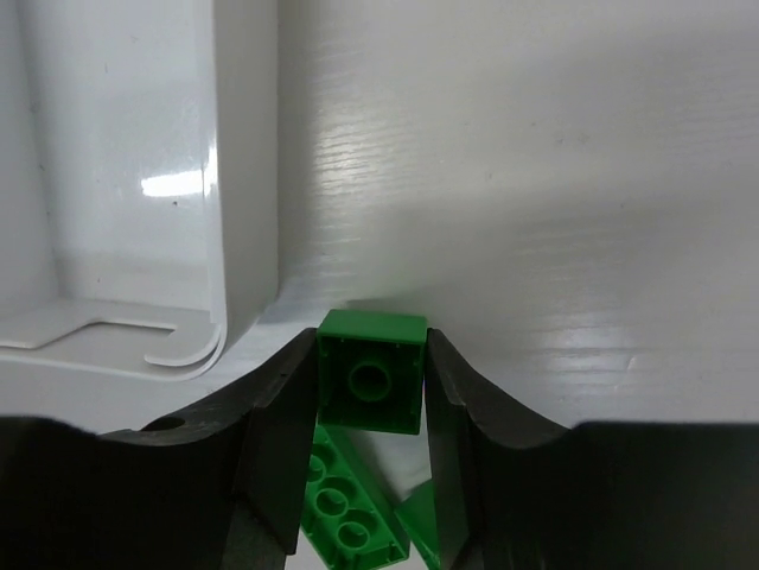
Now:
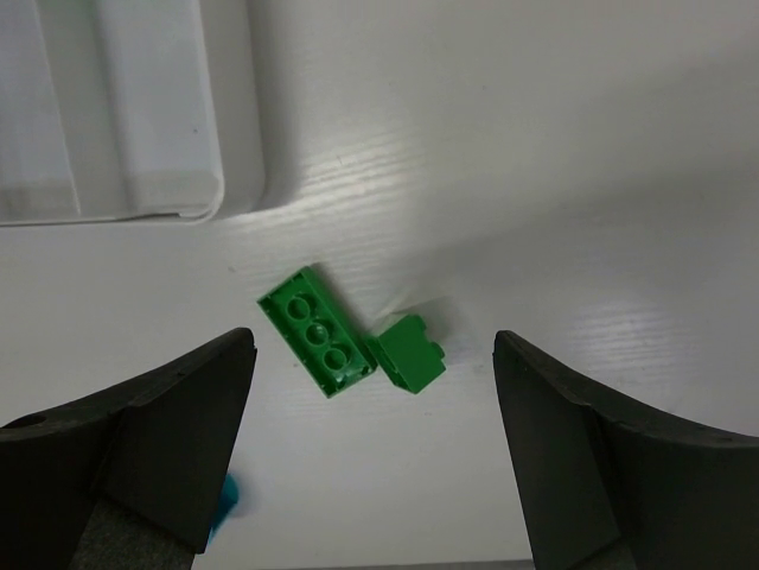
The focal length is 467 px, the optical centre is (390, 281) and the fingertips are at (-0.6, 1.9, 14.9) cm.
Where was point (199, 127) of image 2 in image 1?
[182, 200]
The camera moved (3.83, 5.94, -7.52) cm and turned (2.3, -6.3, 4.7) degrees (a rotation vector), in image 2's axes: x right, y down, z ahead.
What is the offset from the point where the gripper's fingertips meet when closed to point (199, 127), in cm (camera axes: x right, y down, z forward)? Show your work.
In image 1: (182, 200)
Lens distortion: small
Without the rotation = (182, 200) rotated by (-2.3, 6.3, -4.7) degrees = (237, 237)
Parallax in y = 237 - 127 = 110 px
Pixels from centre = 237 - 281 = -44 px
Depth = (focal length × move down - pixels from centre × move ahead) / parallax = (467 × 5.94 - (-44) × (-7.52)) / 110 = (2773.98 - 330.88) / 110 = 2443.1 / 110 = 22.2 cm
Right of the camera = (x - centre x) × depth / focal length = (199 - 390) × 22.2 / 467 = -9.1 cm
Down from the camera = (y - centre y) × depth / focal length = (127 - 281) × 22.2 / 467 = -7.3 cm
From the fingertips = (right, down, depth) - fingertips = (-9.1, -7.3, 22.2) - (-0.6, 1.9, 14.9) = (-8.5, -9.2, 7.3) cm
Would closing now pinch that exact spot? no
